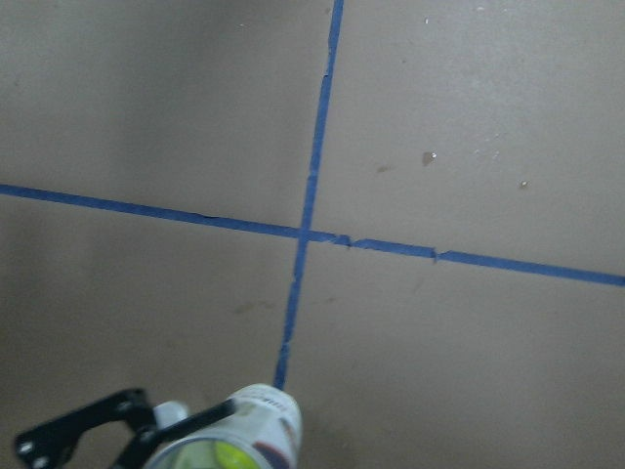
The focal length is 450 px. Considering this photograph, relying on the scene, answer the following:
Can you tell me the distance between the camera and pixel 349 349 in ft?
1.38

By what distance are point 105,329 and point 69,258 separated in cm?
7.9

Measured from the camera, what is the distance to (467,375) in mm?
414

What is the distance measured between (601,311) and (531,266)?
0.242 ft

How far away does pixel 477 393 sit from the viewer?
0.41 meters

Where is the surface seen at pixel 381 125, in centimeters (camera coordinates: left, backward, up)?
(-6.6, -44.4, 10.6)

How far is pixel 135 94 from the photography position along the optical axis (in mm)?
459

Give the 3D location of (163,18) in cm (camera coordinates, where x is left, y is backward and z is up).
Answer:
(15.5, -46.7, 22.3)

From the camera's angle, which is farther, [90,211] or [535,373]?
[90,211]

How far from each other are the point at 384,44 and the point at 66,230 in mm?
366

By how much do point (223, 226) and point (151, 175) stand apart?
8.9cm

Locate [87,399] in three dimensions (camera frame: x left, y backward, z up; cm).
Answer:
(21.3, -42.5, -15.7)

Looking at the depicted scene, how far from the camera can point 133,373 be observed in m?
0.43

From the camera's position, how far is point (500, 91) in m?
0.44

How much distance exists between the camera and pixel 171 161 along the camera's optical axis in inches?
17.67

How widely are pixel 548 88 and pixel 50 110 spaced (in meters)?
0.50

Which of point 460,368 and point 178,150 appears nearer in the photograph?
point 460,368

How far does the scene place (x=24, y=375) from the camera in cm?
43.0

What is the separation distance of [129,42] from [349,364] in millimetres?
392

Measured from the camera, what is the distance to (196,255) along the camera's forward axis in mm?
437
